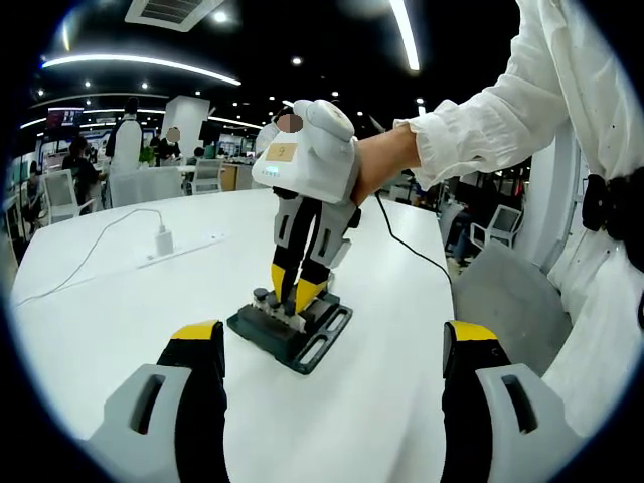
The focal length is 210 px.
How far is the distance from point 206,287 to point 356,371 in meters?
0.279

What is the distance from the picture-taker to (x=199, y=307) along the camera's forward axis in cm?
27.0

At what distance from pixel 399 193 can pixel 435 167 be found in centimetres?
460.8

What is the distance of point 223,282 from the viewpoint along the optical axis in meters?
0.349

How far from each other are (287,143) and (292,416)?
245 millimetres

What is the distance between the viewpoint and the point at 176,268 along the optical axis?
34.4 cm

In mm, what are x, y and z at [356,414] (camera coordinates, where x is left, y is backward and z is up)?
(-27, -163, -188)

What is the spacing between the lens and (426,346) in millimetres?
272

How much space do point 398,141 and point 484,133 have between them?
0.101 metres

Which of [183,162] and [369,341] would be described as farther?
[183,162]

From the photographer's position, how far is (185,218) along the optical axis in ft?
1.999

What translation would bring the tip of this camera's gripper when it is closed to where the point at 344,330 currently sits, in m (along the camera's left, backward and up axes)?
(-0.017, -0.179, -0.084)

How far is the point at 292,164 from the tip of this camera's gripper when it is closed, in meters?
0.111

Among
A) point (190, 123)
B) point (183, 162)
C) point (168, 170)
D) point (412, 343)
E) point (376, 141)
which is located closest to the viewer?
point (376, 141)

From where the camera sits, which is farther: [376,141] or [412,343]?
[412,343]

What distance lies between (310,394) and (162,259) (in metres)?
0.402

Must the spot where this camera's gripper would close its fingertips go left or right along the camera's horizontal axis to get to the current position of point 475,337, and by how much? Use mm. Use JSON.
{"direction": "right", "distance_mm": 66}

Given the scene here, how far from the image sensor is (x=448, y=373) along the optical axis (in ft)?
0.237

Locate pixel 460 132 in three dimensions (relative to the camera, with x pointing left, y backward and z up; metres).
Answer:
(-0.135, -0.173, 0.107)

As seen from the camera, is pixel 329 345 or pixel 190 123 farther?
pixel 190 123

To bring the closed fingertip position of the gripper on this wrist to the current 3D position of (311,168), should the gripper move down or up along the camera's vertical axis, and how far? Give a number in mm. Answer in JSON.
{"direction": "up", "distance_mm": 104}

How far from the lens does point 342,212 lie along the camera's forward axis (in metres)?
0.189

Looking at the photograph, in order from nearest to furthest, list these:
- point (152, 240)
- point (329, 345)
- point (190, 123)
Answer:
point (329, 345) < point (152, 240) < point (190, 123)

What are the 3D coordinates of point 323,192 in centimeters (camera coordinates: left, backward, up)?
(0.5, -15.7, 3.1)

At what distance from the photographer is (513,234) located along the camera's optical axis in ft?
5.781

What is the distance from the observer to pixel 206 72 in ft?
8.634

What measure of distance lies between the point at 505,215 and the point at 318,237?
2421 millimetres
